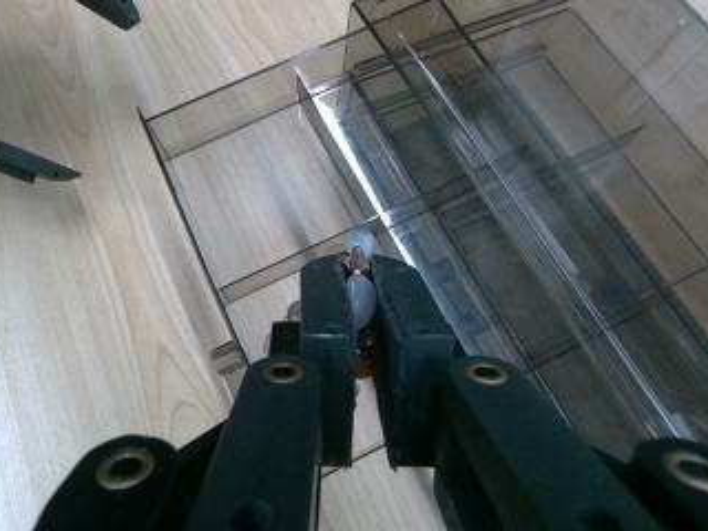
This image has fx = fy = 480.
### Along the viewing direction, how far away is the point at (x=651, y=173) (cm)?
25.5 cm.

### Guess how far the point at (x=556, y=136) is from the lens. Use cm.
Depth: 29.0 cm.

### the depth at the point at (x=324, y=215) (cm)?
Roughly 27.3 cm.

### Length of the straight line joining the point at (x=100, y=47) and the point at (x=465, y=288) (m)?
0.278 m

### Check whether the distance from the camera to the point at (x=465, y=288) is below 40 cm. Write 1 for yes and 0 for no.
1

